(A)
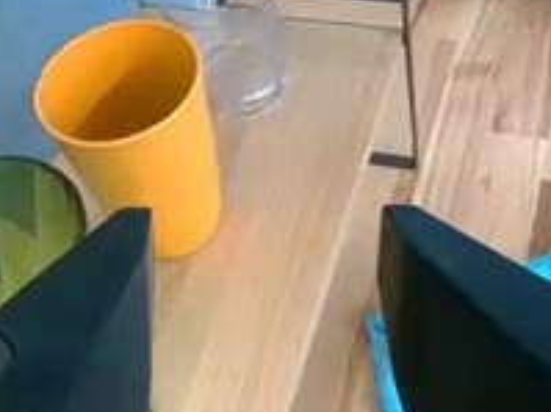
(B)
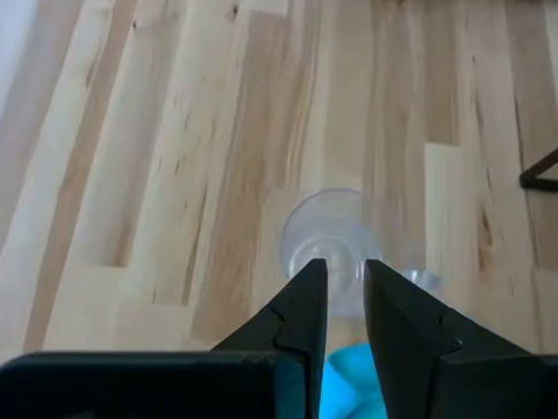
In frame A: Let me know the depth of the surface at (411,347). 0.099 meters
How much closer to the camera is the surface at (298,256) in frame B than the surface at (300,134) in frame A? 0.279 meters
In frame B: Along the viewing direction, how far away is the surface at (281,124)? 0.322 meters
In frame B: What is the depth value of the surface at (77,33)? 0.343 meters
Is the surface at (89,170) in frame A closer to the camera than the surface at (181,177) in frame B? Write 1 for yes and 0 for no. 0
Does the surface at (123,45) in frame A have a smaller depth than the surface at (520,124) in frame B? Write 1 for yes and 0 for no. 0
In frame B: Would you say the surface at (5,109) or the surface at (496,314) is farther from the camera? the surface at (5,109)
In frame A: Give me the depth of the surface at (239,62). 0.607 meters
